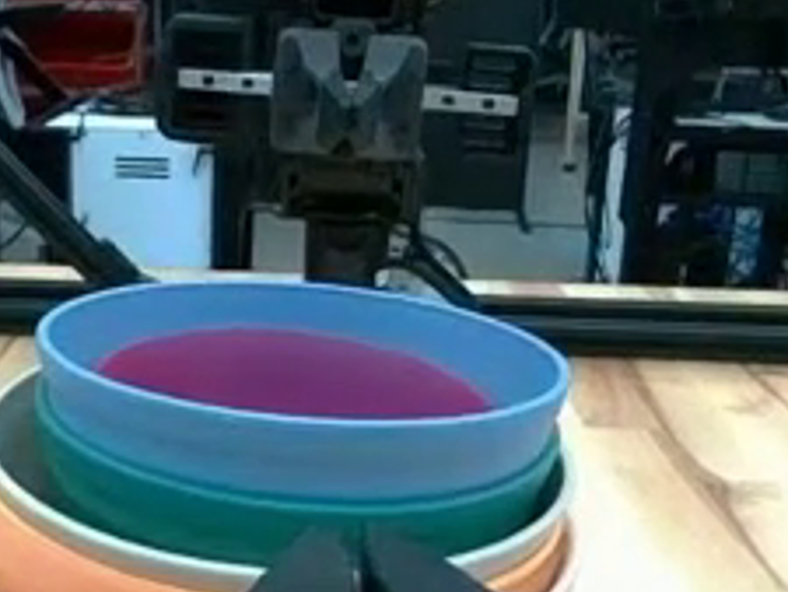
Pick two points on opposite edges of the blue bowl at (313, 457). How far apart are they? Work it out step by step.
Actual size ≈ 13.1 cm
Edge pixels: (45, 377), (562, 405)
Apparent size = sqrt((562 - 45)^2 + (405 - 377)^2) = 518 px
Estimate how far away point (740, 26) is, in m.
2.323
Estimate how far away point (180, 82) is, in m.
0.579
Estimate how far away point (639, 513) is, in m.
0.541
